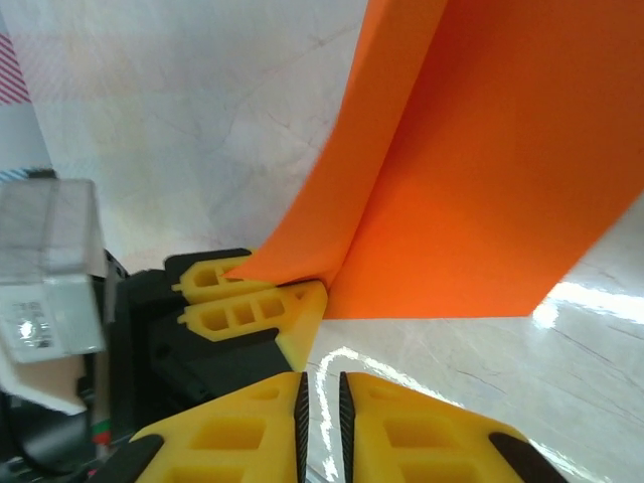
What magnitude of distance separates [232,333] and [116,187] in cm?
28.7

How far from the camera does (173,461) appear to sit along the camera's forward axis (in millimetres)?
57

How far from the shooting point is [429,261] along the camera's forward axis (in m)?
0.145

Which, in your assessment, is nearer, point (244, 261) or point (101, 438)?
point (101, 438)

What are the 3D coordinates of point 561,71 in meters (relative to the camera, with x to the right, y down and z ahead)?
(0.062, -0.043, 0.098)

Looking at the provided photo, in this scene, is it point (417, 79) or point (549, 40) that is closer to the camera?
point (549, 40)

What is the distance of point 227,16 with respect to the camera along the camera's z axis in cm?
18.3

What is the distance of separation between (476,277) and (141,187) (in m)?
0.286

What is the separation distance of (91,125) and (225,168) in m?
0.228

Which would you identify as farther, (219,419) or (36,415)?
(36,415)

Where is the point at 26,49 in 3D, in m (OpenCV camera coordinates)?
(-0.334, -0.222, 0.450)

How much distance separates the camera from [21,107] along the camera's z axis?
539 millimetres

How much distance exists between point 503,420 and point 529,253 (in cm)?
6.8

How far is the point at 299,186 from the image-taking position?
0.186 m

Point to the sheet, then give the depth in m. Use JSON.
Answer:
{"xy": [483, 171], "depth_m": 0.121}

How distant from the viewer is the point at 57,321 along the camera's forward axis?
109 millimetres

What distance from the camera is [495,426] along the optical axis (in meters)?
0.064

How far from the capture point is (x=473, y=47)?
0.365ft
